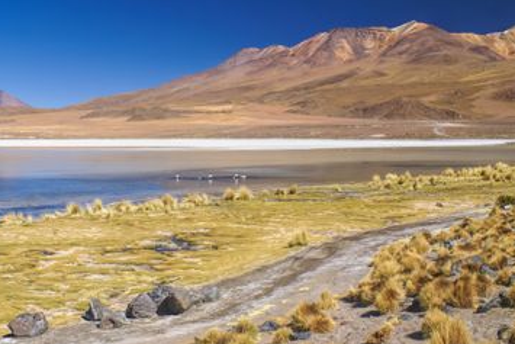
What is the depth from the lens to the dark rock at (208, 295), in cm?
1080.5
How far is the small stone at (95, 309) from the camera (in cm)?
985.9
